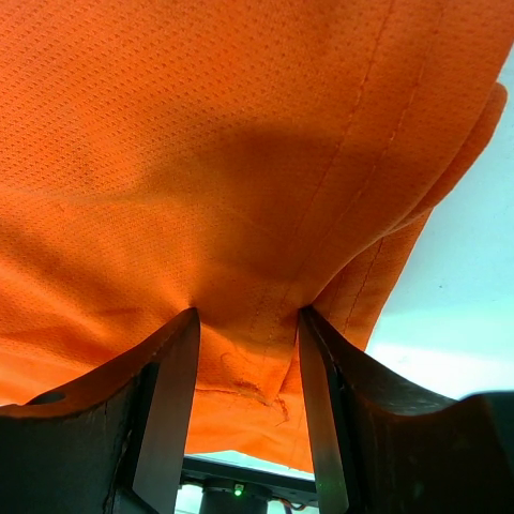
Checking: how far is the orange t-shirt at pixel x=241, y=161 from my camera right now? Round it. -> Approximately 10 cm.
